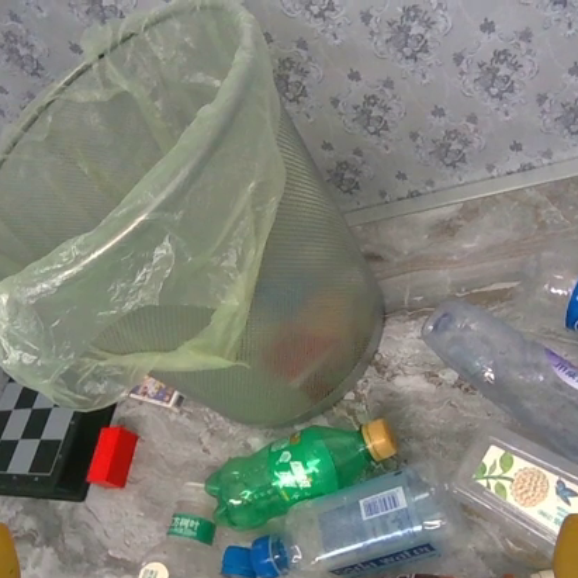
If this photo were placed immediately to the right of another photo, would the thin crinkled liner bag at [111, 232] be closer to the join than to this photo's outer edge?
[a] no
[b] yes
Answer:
b
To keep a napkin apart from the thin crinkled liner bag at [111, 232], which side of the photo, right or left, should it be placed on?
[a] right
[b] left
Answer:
a
